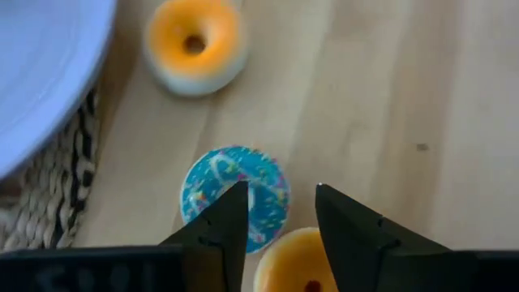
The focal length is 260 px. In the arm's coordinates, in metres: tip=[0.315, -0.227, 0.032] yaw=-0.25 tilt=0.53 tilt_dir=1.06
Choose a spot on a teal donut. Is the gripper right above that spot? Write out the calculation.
Teal donut: at (268, 193)
Spot straight below the gripper: (283, 195)
Error right in the picture ≈ -0.007 m
Error up in the picture ≈ 0.000 m
Picture right, in the arm's axes = (cos(yaw), sin(yaw)) = (cos(-0.25), sin(-0.25)) = (0.969, -0.247)
Picture up, in the arm's axes = (-sin(yaw), cos(yaw)) = (0.247, 0.969)
Move = error right × picture right + error up × picture up = -0.007 × (0.969, -0.247) + 0.000 × (0.247, 0.969) = (-0.007, 0.002) m
New position = tip + move = (0.315, -0.227) + (-0.007, 0.002) = (0.308, -0.225) m
Length of the move = √((-0.007)² + 0.002²) = 0.007 m
Lined up (within 0.02 m)? 0.007 < 0.02, so yes
